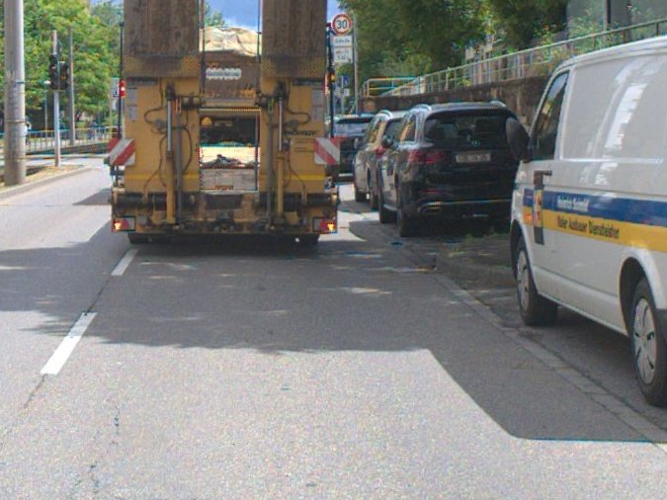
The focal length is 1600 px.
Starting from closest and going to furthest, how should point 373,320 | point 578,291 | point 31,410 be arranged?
point 31,410
point 578,291
point 373,320

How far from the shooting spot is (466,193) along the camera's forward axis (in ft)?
65.8

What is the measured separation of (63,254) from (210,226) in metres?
2.00

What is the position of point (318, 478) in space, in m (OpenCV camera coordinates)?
(-0.07, 0.94, 7.01)

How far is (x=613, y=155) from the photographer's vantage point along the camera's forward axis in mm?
9685

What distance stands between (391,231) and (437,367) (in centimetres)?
1202

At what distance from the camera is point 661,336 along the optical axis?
8.91 metres

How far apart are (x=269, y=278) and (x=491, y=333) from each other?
442cm

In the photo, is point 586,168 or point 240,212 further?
point 240,212

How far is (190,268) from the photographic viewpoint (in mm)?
16821

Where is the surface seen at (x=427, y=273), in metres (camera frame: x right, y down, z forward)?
(0.93, 0.22, 16.12)

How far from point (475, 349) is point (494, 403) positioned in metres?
2.07

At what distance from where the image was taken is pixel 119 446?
25.0 ft

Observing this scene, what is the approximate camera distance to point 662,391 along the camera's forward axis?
873 centimetres

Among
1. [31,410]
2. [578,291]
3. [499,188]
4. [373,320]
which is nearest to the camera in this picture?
[31,410]

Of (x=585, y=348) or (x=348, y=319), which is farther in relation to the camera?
(x=348, y=319)

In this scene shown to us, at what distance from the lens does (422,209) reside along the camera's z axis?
20.1 meters

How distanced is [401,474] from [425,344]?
399cm

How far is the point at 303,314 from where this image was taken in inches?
507

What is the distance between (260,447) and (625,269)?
271 cm

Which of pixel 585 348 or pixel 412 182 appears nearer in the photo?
pixel 585 348

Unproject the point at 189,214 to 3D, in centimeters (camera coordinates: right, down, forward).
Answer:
(-158, -36, 1743)

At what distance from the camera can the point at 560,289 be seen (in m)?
11.2
